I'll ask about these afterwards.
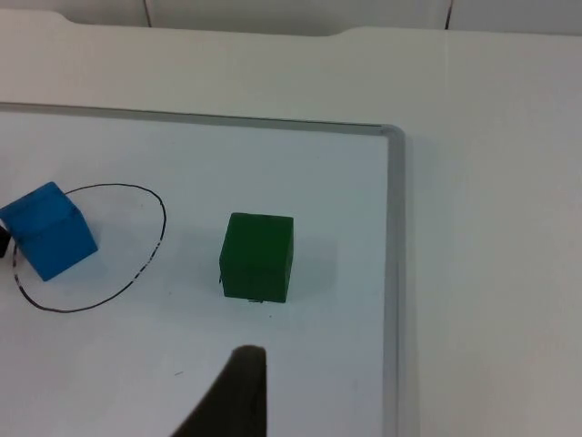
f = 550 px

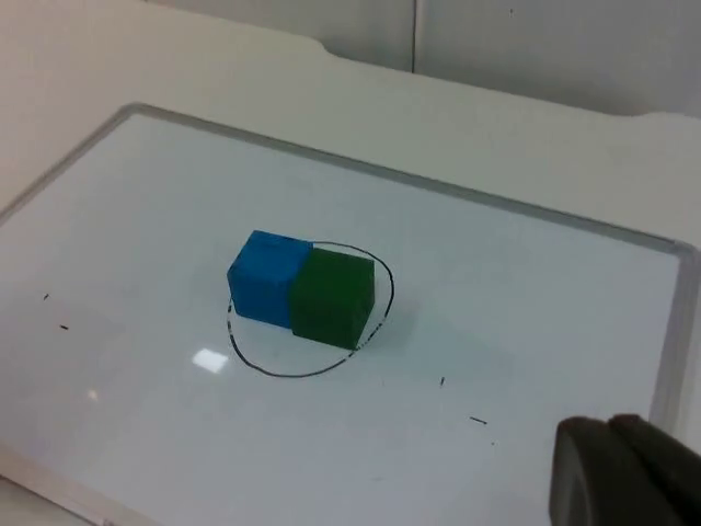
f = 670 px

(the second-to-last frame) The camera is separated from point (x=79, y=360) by 40 centimeters.
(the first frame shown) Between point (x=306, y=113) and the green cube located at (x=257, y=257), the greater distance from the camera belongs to point (x=306, y=113).
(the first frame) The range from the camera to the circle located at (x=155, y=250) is 47 centimeters.
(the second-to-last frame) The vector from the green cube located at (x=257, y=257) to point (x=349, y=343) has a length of 9 centimeters.
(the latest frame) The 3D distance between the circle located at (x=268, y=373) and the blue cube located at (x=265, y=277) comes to 7 centimeters.
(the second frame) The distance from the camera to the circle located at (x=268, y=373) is 47 centimeters.
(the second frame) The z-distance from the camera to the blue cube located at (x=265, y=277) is 47 centimeters.
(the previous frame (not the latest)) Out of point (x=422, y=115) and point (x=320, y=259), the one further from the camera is point (x=422, y=115).
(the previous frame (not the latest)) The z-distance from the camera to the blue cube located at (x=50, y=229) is 43 centimeters.
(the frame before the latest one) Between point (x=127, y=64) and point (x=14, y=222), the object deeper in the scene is point (x=127, y=64).
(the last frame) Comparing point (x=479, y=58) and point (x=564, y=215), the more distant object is point (x=479, y=58).
